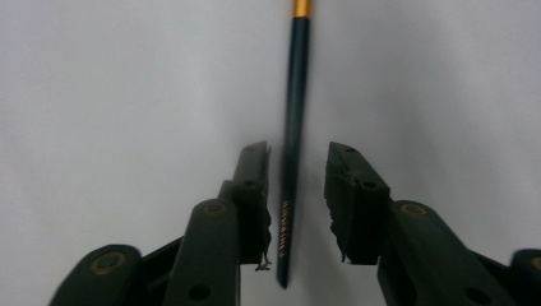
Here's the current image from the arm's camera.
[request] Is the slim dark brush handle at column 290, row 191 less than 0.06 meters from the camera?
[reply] No.
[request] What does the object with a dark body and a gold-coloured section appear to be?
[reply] It appears to be the handle of a brush, with part of its metal ferrule visible.
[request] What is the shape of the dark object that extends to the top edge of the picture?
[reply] It is long, thin and straight, and it narrows towards its lower end.
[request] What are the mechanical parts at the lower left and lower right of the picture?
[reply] The fingers of a gripper
